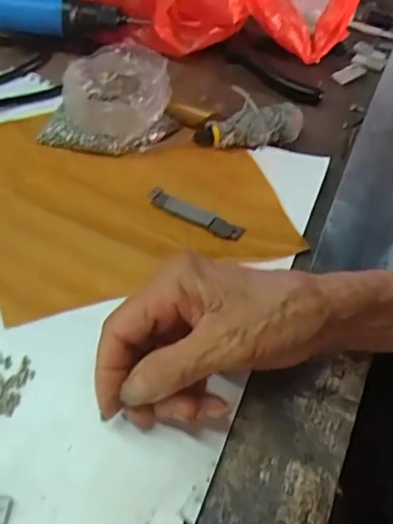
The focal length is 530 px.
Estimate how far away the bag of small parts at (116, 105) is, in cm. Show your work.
Opposite edges: (44, 127), (178, 127)
Physical size ≈ 9.7 cm
Size in pixels = 178 − 44 = 134 px
Depth = focal length × physical size / size in pixels = 530 × 9.7 / 134 = 38.4 cm
